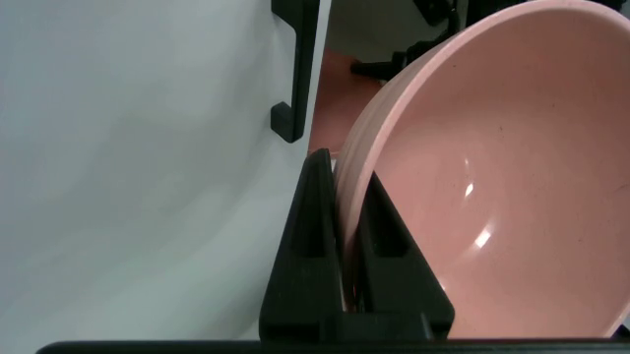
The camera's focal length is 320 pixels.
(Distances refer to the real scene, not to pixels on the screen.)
measured distance the spot at pixel <494, 134> to the spot at pixel <295, 159>: 0.14 metres.
measured distance the spot at pixel <551, 85> to the spot at pixel <450, 155>: 0.05 metres.
measured distance the spot at pixel <549, 105> to the spot at pixel <495, 268>: 0.09 metres.
the spot at pixel <551, 85> camera distance: 0.14 metres.
the spot at pixel <295, 159> distance from lens: 0.26 metres.
the spot at pixel <549, 105> camera range: 0.15 metres.
